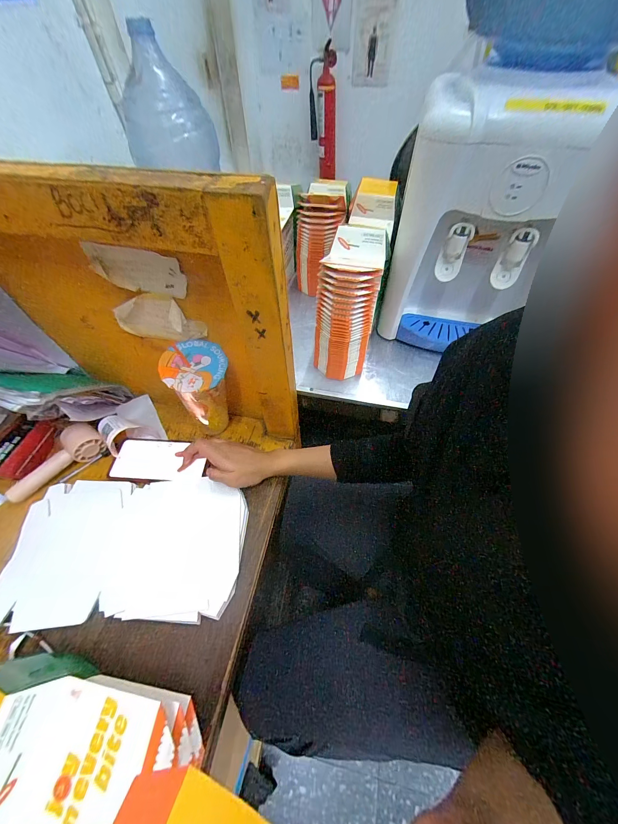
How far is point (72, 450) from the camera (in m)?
0.473
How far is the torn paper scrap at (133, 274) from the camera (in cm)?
35.1
